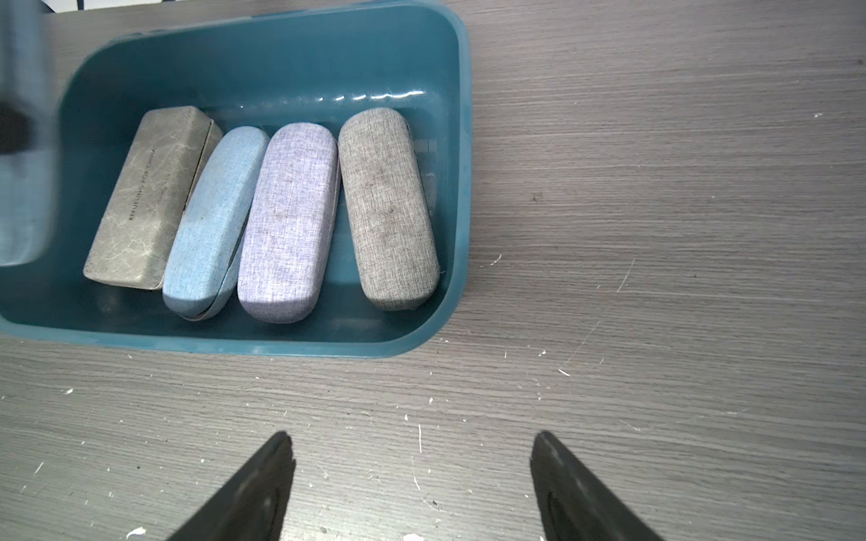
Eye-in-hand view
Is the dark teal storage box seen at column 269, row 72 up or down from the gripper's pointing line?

up

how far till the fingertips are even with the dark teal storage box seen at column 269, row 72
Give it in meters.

0.262

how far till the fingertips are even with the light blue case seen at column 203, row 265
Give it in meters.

0.136

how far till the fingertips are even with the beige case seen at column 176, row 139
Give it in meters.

0.213

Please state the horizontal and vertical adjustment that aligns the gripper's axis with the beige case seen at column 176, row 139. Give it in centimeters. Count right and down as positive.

(-21.1, -6.6)

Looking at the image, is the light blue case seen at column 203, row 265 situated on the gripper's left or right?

left

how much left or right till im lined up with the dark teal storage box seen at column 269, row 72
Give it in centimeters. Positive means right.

-14.4

